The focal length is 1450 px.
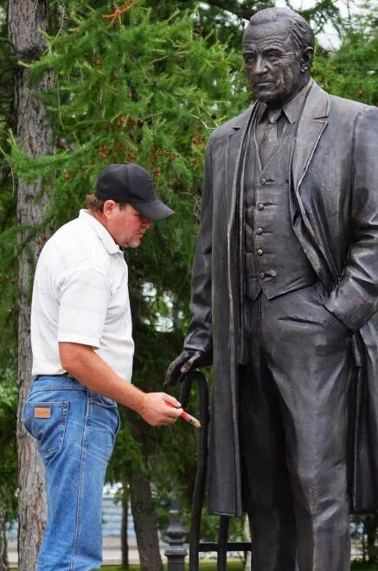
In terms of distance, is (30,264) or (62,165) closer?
(62,165)

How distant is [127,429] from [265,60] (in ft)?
26.2

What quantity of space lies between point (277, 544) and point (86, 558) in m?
0.68

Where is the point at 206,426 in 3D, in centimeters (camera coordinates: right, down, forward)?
(6, 50, 508)

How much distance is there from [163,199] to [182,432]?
458 centimetres

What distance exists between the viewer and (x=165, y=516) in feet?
117

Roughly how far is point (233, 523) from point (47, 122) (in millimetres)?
12668

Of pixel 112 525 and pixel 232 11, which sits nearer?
pixel 232 11

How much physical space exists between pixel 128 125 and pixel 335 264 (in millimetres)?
4506

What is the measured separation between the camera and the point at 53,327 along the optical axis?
4905 mm

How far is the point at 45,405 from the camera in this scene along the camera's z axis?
189 inches

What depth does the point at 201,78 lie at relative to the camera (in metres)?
9.56

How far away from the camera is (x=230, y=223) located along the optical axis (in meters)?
4.97

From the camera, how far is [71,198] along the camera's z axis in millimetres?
9596

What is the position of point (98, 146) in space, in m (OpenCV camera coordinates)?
(-0.58, -0.88, 9.23)

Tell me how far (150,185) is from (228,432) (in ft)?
2.97

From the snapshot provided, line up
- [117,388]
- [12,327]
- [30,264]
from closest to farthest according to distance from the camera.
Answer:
[117,388] → [30,264] → [12,327]

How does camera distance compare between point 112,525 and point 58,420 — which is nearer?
point 58,420

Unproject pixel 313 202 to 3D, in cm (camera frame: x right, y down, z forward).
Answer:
(42, -28, 487)

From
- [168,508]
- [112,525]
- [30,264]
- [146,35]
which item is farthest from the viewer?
[112,525]

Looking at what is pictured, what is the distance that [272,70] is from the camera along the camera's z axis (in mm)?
4979

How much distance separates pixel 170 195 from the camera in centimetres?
984

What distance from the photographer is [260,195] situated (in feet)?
16.2
